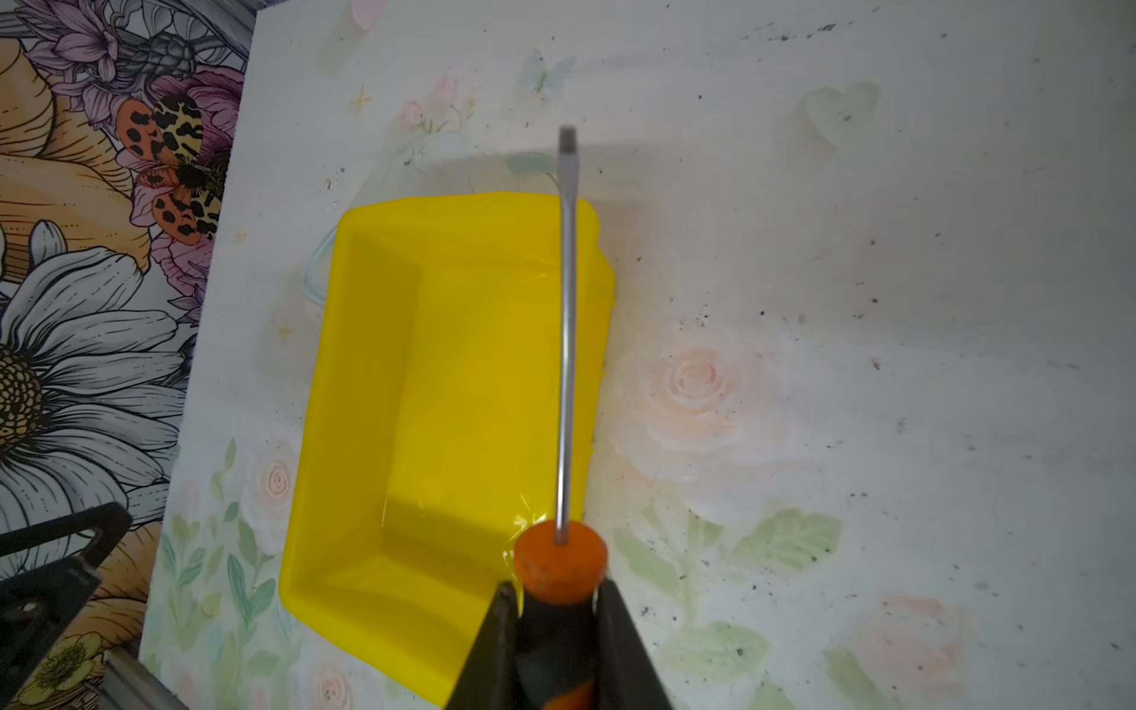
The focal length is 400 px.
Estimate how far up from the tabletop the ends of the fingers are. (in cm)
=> About 15.8 centimetres
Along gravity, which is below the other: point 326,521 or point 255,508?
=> Point 255,508
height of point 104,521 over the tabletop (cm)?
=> About 13.6 centimetres
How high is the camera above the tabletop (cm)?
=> About 24.9 centimetres
